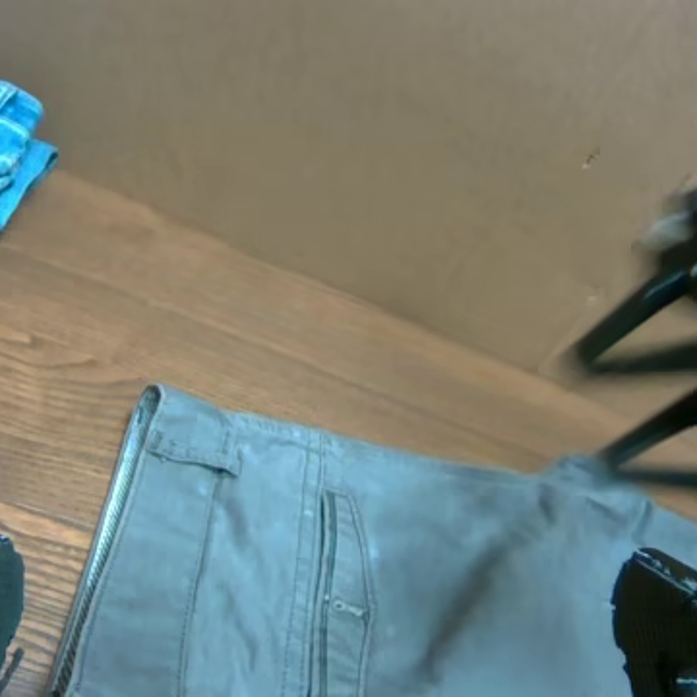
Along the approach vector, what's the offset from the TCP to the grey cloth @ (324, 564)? ~16.0 cm
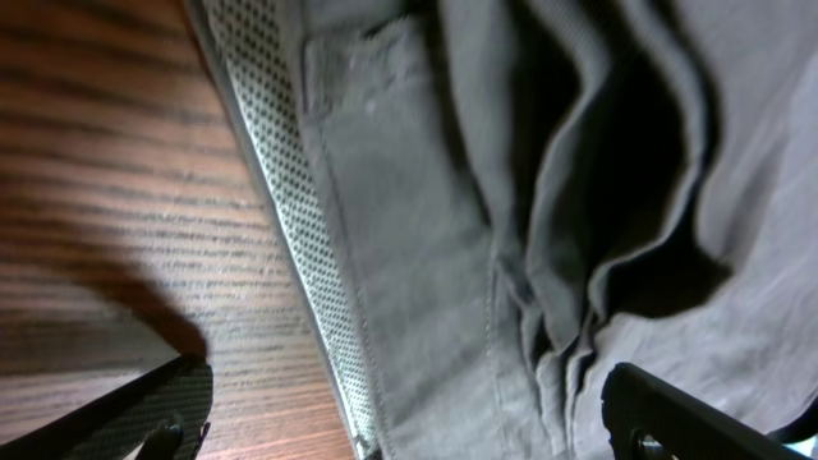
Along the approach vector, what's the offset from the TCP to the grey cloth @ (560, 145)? ~1.8 cm
